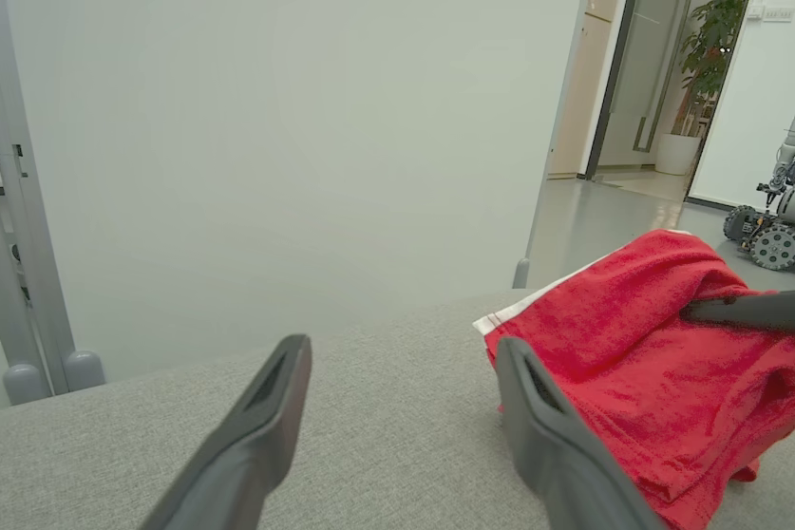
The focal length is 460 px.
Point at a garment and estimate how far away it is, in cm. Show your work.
Pixel: (665, 380)
Opposite edges: (584, 268), (771, 445)
Size in the image = √((771 - 584)² + (445 - 268)²) = 257 px
Physical size ≈ 13.6 cm
Depth = focal length · physical size / size in the image = 460 · 13.6 / 257 = 24.3 cm
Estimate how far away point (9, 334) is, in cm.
55.2
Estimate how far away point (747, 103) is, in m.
3.090
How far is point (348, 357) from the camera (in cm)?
40.5
